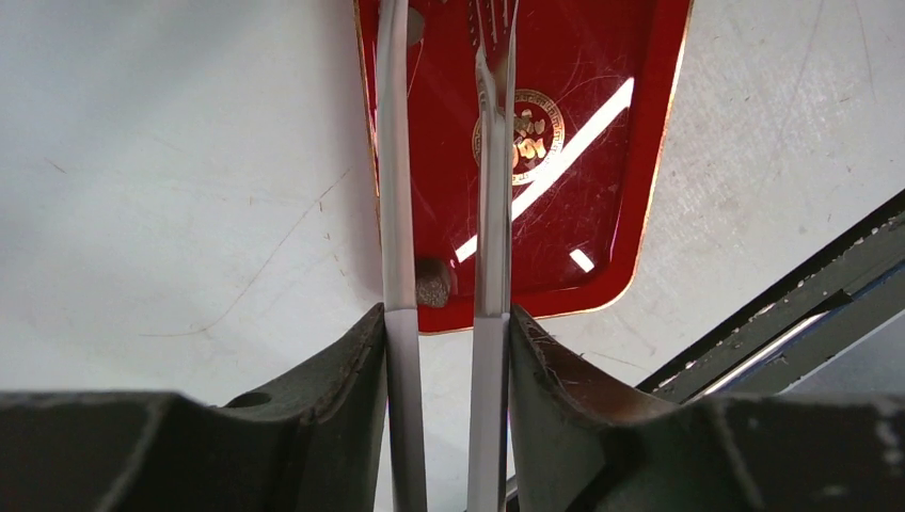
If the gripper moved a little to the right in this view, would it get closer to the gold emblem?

yes

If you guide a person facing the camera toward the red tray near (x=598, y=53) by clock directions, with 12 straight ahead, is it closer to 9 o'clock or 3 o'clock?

9 o'clock

